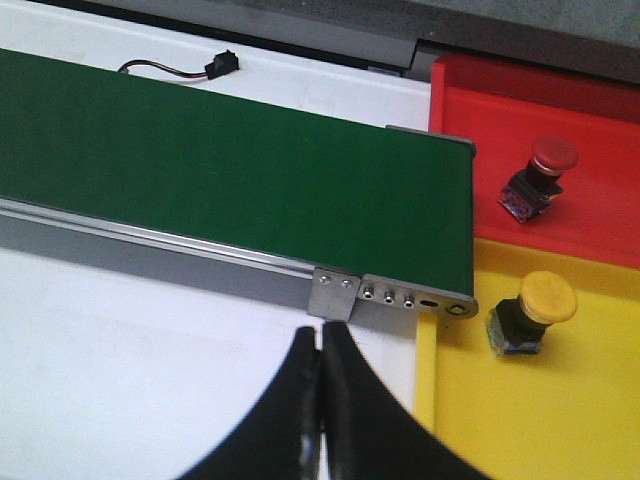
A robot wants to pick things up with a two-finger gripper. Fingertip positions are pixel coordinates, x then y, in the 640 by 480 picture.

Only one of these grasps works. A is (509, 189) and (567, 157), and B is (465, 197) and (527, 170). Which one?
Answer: A

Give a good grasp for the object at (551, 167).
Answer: [[510, 157], [572, 191]]

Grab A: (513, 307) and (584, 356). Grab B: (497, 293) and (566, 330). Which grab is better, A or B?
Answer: B

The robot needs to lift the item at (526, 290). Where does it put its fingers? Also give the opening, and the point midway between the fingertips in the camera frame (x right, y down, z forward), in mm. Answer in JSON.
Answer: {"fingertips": [[497, 285], [567, 345]], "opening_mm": 60, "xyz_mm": [153, 61, 354]}

